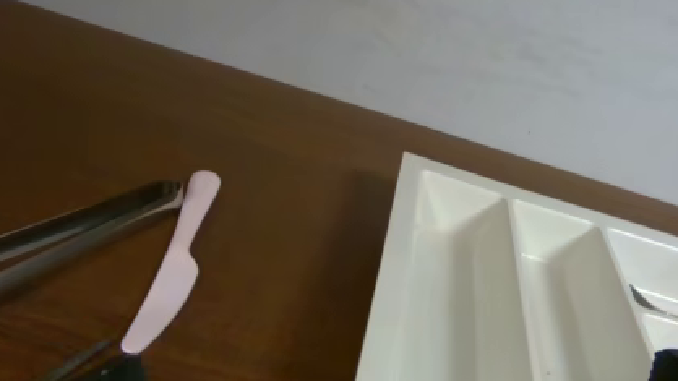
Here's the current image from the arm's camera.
(1) Determine the additional camera distance of the spot at 96,244 over the spot at 128,342.
A: 18 millimeters
B: 57 millimeters
C: 27 millimeters
D: 39 millimeters
Solution: B: 57 millimeters
(2) Report the depth value at the spot at 508,209.
A: 234 millimeters
B: 410 millimeters
Solution: B: 410 millimeters
(3) How far are the spot at 67,166 and the spot at 508,209 from each other?
A: 334 millimeters
B: 199 millimeters
Solution: A: 334 millimeters
